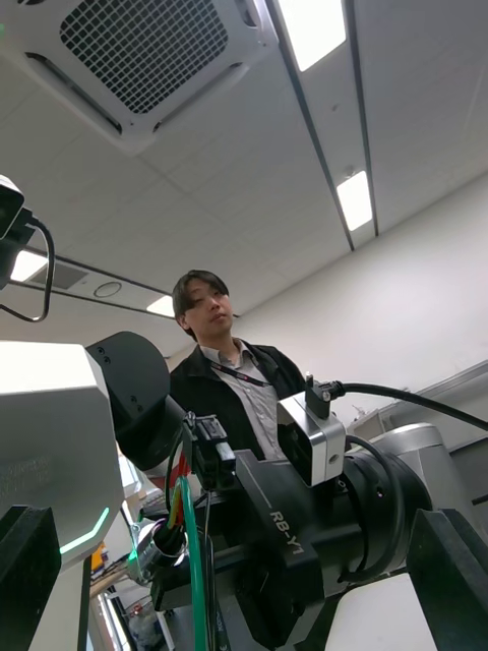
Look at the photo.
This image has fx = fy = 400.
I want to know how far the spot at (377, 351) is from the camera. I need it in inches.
Around 195.9 in

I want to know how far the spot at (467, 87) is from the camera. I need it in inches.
Around 124.9 in

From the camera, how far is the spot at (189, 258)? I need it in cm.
Around 352.3 cm

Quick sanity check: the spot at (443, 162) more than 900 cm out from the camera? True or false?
False

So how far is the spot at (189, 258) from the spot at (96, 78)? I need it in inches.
Around 78.4 in

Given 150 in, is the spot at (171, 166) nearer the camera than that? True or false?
True

